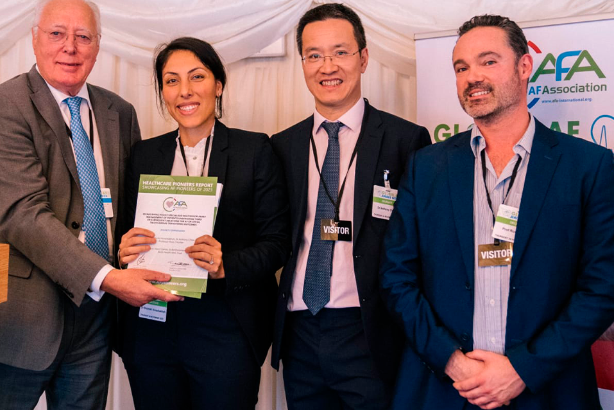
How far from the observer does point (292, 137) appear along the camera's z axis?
8.32 ft

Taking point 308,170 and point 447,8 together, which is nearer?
point 308,170

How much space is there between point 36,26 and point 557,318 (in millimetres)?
2259

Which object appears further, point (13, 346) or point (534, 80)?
point (534, 80)

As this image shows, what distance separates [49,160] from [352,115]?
1215 mm

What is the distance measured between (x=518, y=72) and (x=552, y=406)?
1.11 m

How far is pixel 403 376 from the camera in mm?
2089

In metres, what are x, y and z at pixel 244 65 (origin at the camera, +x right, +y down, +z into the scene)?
(-0.36, -0.81, 3.48)

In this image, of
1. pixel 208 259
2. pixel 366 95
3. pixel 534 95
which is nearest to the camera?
pixel 208 259

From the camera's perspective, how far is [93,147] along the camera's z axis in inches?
97.0

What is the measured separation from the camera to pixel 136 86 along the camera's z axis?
3544mm

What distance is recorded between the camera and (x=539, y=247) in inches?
74.9

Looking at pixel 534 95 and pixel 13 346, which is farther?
pixel 534 95

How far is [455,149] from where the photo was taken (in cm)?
212

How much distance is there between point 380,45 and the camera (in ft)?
10.6

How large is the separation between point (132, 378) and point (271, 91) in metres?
1.80

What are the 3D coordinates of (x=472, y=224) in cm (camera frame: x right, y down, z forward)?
(55, 6, 199)

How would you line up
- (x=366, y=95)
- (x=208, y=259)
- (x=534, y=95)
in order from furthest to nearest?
(x=366, y=95)
(x=534, y=95)
(x=208, y=259)

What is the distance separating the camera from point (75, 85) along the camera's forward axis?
241 centimetres

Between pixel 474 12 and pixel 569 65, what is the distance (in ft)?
2.12

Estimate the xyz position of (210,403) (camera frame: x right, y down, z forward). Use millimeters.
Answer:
(-366, 747, 2273)

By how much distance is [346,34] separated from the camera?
2.44 meters

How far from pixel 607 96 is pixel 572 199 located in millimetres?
1052
